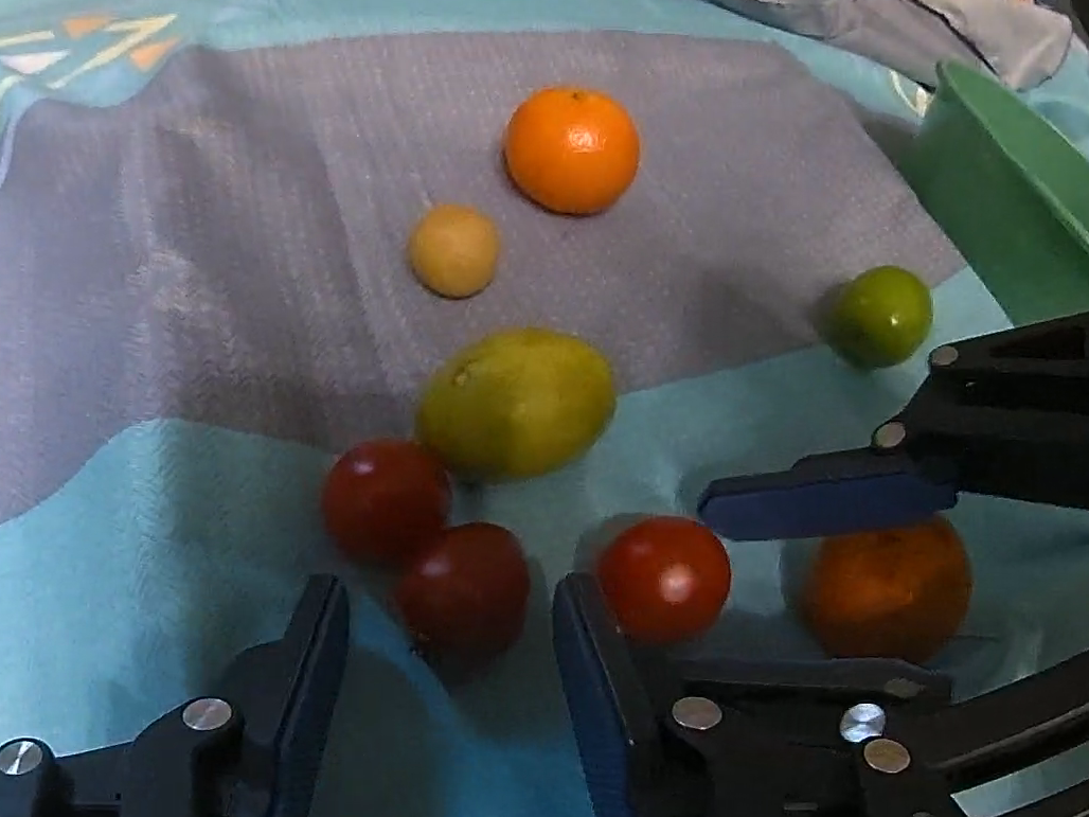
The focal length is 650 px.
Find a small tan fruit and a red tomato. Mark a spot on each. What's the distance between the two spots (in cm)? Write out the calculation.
Small tan fruit: at (454, 250), depth ≈ 17.4 cm
Red tomato: at (462, 592), depth ≈ 11.8 cm
Gap in the image plane ≈ 7.8 cm
Depth gap = 17.4 − 11.8 = 5.6 cm
Total distance = √(gap in the image plane² + depth gap²) = √(7.8² + 5.6²) = 9.6 cm
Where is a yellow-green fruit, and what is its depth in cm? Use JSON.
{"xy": [516, 398], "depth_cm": 13.5}
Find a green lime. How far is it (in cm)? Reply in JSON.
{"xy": [879, 316], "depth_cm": 17.9}
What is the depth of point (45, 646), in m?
0.11
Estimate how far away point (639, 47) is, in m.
0.25
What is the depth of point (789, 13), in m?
0.36
